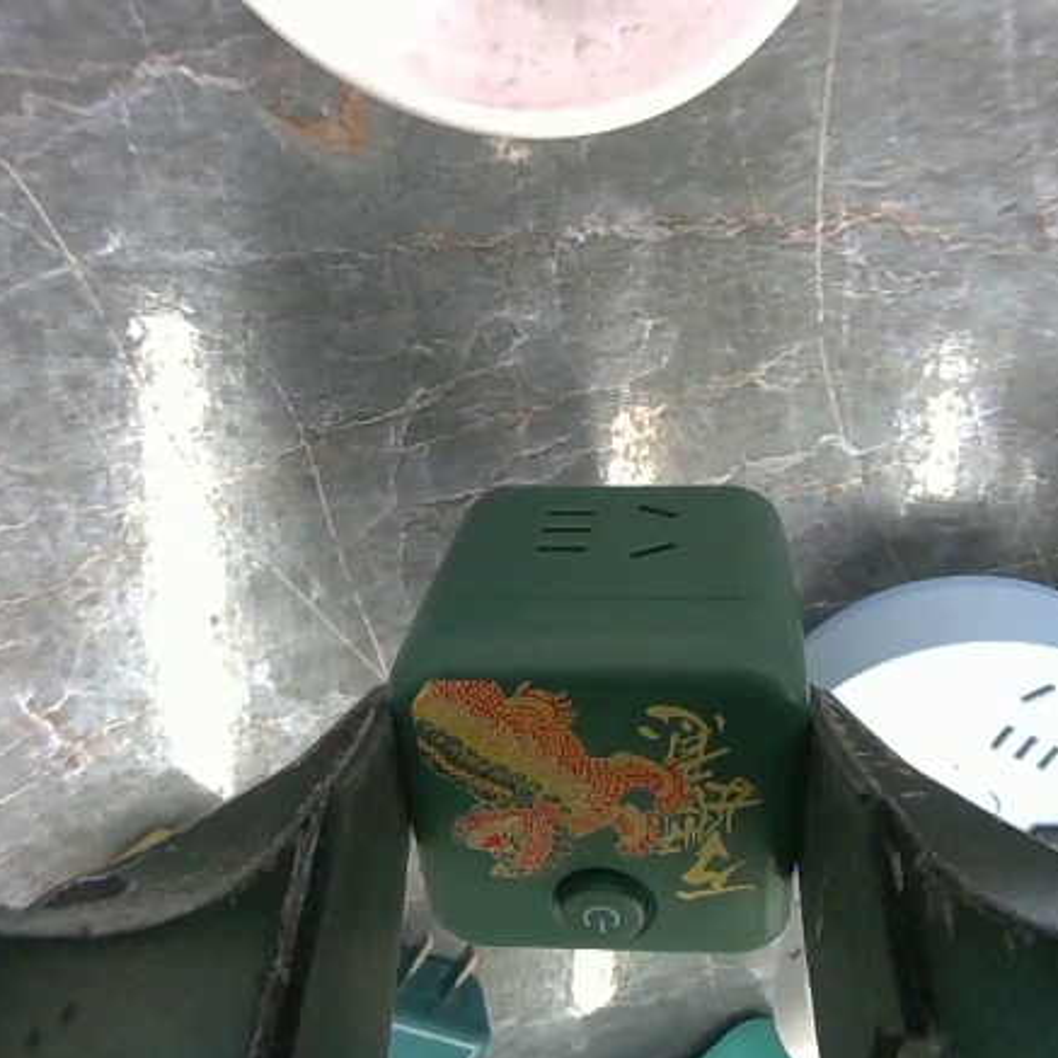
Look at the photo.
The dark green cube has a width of 2.1 in.
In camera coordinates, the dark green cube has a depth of 4.8 in.
